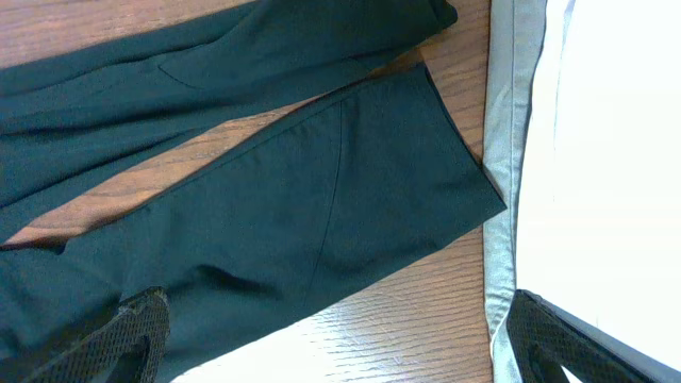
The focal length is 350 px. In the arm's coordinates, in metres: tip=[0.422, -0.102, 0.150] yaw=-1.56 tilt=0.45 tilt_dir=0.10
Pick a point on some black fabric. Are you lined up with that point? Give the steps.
Black fabric: pixel (353, 187)
Where the gripper would land: (347, 241)
Gap right in the picture ≈ 0.004 m
Gap up in the picture ≈ 0.039 m
Picture right, in the arm's axes = (cos(yaw), sin(yaw)) = (cos(-1.56), sin(-1.56)) = (0.011, -1.000)
Picture up, in the arm's axes = (-sin(yaw), cos(yaw)) = (1.000, 0.011)
Move = gap right × picture right + gap up × picture up = 0.004 × (0.011, -1.000) + 0.039 × (1.000, 0.011) = (0.039, -0.004) m
New position = tip + move = (0.422, -0.102) + (0.039, -0.004) = (0.461, -0.106) m
Length of the move = √(0.039² + (-0.004)²) = 0.039 m
Lined up (within 0.02 m)? 0.039 ≥ 0.02, so no
